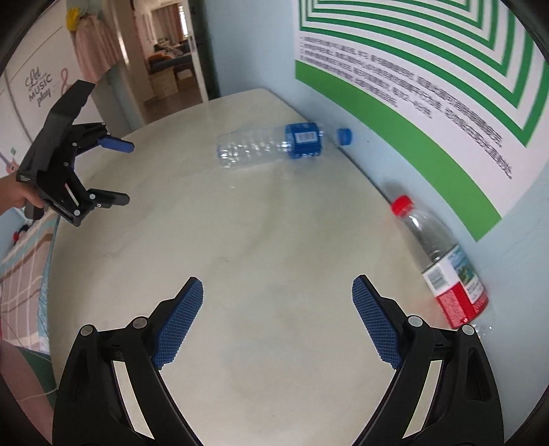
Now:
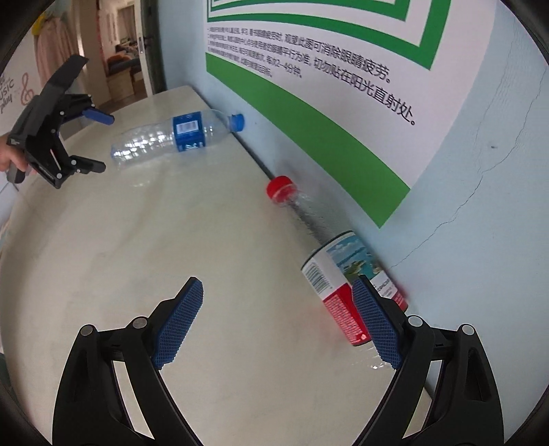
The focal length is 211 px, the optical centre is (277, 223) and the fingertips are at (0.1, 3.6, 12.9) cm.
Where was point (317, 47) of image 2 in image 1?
[449, 100]
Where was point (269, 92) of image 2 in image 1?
[392, 120]
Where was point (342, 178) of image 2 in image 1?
[455, 203]
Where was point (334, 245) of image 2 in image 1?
[452, 253]
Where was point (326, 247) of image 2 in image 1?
[447, 255]
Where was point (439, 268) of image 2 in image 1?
[511, 273]
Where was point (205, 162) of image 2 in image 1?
[318, 172]
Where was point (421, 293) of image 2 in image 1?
[497, 292]
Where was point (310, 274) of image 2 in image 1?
[433, 277]
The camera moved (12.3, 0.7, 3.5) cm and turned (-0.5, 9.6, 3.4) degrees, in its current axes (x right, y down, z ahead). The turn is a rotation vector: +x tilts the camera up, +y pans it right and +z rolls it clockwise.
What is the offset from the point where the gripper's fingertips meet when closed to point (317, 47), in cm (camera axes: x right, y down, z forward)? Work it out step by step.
Same point in image 1: (449, 100)
Lens distortion: too large to triangulate
Depth by eye ≈ 13.8 cm
Right of the camera ≈ 3.5 cm
Down from the camera ≈ -15.9 cm
From the fingertips = (right, down, depth) - fingertips = (3.5, -15.9, 13.8) - (0.1, 3.6, 12.9) = (3.4, -19.5, 0.9) cm
Between the fingers? no
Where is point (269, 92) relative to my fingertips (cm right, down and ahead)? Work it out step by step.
Same point in image 1: (392, 120)
Lens distortion: too large to triangulate
Depth by eye ≈ 23.2 cm
Right of the camera ≈ -1.1 cm
Down from the camera ≈ -16.6 cm
From the fingertips = (right, down, depth) - fingertips = (-1.1, -16.6, 23.2) - (0.1, 3.6, 12.9) = (-1.2, -20.2, 10.3) cm
Between the fingers? no
